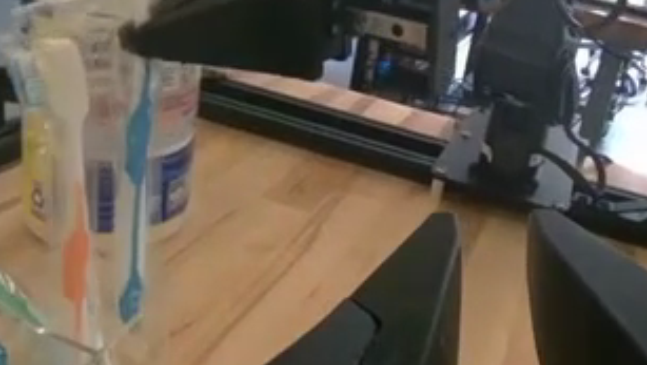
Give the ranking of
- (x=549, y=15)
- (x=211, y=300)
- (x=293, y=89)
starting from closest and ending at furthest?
(x=211, y=300), (x=549, y=15), (x=293, y=89)

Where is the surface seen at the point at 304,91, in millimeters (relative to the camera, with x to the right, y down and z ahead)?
(-19, -103, 778)

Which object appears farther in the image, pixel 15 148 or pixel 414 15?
pixel 15 148

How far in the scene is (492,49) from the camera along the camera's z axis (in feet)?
1.834

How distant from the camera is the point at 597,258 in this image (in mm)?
83

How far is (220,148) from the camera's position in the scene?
650 mm

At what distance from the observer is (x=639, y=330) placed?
0.212 ft

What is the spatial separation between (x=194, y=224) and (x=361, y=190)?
0.151 metres

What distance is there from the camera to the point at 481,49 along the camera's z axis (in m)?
0.565

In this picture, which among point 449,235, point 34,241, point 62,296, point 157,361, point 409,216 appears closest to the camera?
point 449,235

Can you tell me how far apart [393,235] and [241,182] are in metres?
0.138

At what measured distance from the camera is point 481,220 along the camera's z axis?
585 millimetres

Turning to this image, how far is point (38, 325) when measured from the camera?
301 millimetres

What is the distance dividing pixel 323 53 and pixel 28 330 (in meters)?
0.165

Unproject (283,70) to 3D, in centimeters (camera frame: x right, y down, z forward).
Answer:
(-1.7, -5.1, 31.1)

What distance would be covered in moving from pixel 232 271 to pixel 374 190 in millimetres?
174

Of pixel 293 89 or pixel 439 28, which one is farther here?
pixel 293 89

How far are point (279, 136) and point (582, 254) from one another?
1.988 feet

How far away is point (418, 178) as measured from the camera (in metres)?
0.636

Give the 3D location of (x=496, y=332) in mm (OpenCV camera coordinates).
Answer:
(115, 99, 450)

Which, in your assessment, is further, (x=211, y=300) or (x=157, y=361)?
(x=211, y=300)

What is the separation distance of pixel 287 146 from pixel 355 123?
7.5 centimetres

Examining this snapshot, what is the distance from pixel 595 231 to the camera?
0.588m
